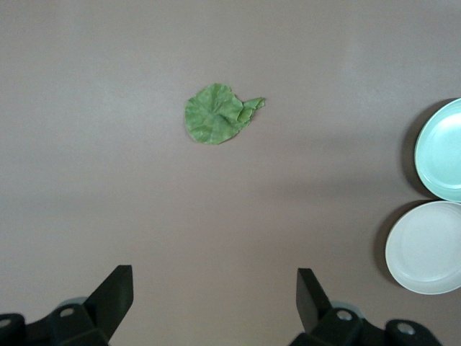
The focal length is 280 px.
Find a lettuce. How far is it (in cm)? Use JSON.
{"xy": [216, 116], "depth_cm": 52.8}
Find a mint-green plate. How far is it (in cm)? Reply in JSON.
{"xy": [443, 148], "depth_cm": 52.6}
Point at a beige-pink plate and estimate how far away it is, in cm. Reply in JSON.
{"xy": [426, 249], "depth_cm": 56.2}
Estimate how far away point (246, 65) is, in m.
0.513
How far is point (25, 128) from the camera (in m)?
0.542
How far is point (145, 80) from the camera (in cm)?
52.2
